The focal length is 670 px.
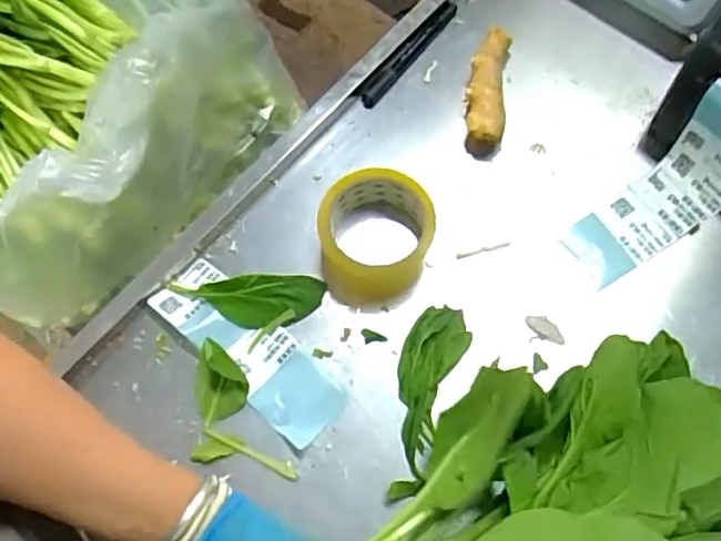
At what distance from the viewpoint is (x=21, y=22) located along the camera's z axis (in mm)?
658

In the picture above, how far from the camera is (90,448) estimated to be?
14.60 inches

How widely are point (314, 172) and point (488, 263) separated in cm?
17.9

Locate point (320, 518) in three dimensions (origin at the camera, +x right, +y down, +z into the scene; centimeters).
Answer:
(-3.1, 19.1, 51.8)

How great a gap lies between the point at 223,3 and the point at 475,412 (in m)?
0.477

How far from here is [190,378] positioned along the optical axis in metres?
0.551

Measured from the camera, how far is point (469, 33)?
670mm

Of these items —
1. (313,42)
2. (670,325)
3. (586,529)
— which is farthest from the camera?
(313,42)

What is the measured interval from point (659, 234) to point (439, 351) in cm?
21.8

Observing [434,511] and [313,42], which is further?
[313,42]

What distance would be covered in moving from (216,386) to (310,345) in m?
0.082

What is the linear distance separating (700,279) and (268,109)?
0.479 metres

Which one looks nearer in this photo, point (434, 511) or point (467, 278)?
point (434, 511)

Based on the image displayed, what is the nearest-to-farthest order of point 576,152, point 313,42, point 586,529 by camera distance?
point 586,529
point 576,152
point 313,42

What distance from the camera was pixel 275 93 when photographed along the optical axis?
0.807 meters

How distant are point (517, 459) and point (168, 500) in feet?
0.753

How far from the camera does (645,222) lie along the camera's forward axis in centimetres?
58.0

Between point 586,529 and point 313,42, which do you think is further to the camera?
point 313,42

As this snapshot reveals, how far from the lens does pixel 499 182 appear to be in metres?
0.609

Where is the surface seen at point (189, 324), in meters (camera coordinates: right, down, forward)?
(-0.143, 0.045, 0.563)

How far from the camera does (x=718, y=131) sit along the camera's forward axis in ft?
1.780

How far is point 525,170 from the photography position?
24.02 inches

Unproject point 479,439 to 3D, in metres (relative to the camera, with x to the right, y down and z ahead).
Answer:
(0.083, 0.117, 0.468)
